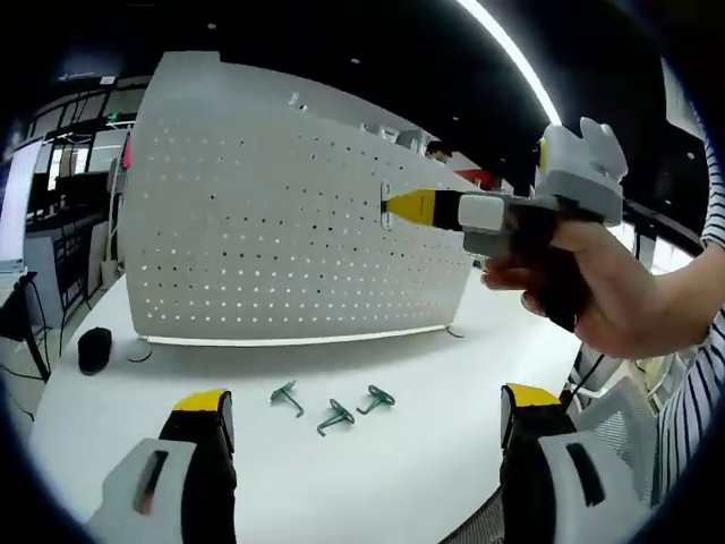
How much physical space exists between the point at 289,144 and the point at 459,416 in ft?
1.513

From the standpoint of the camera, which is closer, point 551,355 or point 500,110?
point 551,355

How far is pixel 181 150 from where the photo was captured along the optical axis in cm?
21.0

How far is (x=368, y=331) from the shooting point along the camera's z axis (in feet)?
1.557

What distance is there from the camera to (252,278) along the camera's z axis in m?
0.325

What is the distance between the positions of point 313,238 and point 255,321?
16.0cm

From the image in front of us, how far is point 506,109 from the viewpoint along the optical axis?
206.5 cm

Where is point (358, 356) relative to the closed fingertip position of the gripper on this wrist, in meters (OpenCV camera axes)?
(-0.008, 0.086, 0.284)

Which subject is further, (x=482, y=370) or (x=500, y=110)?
(x=500, y=110)

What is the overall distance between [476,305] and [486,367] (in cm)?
47.8

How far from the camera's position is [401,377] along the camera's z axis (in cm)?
37.2

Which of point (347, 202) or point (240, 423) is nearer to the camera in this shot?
point (240, 423)

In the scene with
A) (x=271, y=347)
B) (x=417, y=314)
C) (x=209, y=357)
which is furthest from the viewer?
(x=417, y=314)

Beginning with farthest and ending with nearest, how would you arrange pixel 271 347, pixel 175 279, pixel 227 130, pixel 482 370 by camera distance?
pixel 482 370 > pixel 271 347 > pixel 175 279 > pixel 227 130

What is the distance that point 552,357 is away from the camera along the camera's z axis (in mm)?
522

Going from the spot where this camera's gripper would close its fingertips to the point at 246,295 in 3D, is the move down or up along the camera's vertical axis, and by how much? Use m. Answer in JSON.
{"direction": "up", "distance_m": 0.026}

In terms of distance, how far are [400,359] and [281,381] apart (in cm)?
22.1

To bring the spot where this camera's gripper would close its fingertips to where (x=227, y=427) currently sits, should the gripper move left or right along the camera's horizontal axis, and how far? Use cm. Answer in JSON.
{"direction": "left", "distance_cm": 5.6}

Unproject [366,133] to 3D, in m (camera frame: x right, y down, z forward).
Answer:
(0.003, -0.230, 0.328)

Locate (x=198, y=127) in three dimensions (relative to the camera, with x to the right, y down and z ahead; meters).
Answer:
(-0.217, -0.199, 0.210)

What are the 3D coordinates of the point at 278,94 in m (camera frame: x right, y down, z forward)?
(-0.998, -2.131, 2.029)

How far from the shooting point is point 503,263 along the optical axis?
0.152m

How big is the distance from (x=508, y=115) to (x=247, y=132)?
11.187 feet

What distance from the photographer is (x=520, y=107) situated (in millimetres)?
1913

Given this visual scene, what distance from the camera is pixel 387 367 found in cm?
39.3

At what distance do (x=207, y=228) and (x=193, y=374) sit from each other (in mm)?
203

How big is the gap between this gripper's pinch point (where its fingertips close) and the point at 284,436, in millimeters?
177
